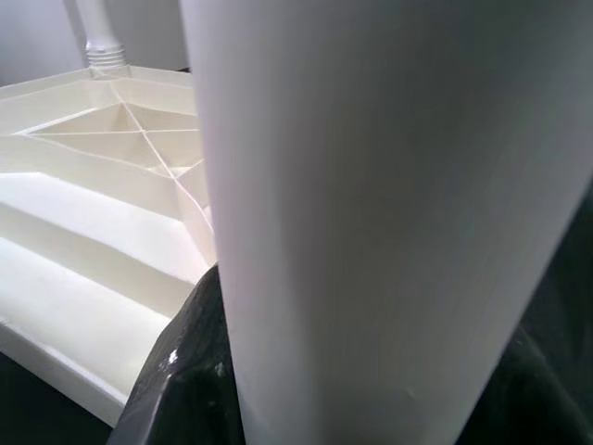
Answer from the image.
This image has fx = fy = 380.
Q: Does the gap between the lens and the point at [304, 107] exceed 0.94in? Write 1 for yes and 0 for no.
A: 1
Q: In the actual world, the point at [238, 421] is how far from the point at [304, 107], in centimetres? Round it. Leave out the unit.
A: 5
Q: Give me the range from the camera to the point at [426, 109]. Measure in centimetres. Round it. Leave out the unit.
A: 4
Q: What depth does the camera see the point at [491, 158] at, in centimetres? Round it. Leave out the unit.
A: 4
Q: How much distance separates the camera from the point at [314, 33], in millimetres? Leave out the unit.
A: 39
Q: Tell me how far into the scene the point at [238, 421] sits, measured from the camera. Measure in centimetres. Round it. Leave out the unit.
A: 6
